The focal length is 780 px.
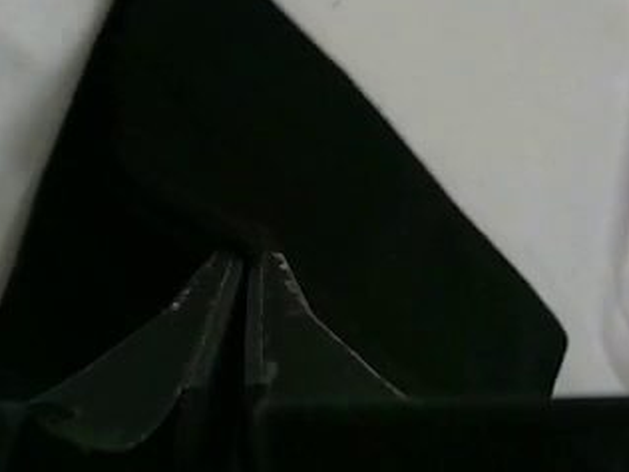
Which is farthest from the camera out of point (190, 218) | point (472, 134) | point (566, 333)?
point (566, 333)

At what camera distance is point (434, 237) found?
1.249 ft

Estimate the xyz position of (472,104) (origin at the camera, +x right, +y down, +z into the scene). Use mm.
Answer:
(87, -73, 429)

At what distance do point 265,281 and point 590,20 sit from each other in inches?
22.97

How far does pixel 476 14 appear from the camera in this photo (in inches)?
16.81

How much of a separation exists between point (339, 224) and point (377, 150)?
0.042m

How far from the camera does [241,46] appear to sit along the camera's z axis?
254 millimetres

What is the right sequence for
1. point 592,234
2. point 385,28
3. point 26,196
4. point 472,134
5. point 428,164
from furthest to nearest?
point 592,234
point 472,134
point 428,164
point 385,28
point 26,196

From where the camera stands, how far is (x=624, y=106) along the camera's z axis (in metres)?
0.738

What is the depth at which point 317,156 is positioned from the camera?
293mm

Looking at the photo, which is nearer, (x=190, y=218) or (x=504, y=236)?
(x=190, y=218)

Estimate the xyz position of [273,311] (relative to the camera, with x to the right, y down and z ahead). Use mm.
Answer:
(-6, 10, 108)

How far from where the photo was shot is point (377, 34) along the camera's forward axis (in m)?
0.335

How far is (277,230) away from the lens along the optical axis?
273mm

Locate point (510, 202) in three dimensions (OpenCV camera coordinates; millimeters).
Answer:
(121, -22, 490)

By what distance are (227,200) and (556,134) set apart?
37.8cm

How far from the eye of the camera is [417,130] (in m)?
0.374

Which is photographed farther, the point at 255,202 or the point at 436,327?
the point at 436,327

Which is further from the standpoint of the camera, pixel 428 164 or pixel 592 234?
pixel 592 234

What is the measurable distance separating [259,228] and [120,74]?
76mm

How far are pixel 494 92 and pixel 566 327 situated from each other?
23.7cm

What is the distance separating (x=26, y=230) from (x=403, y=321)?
7.97 inches

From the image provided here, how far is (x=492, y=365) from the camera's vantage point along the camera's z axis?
0.456 m
